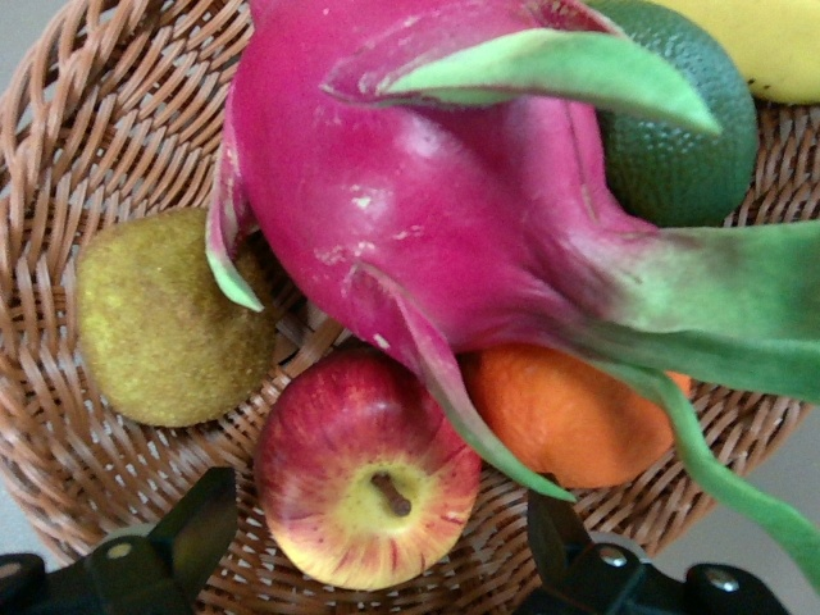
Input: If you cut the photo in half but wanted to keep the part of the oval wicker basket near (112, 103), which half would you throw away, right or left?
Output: right
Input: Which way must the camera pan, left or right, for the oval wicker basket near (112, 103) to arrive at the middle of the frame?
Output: left
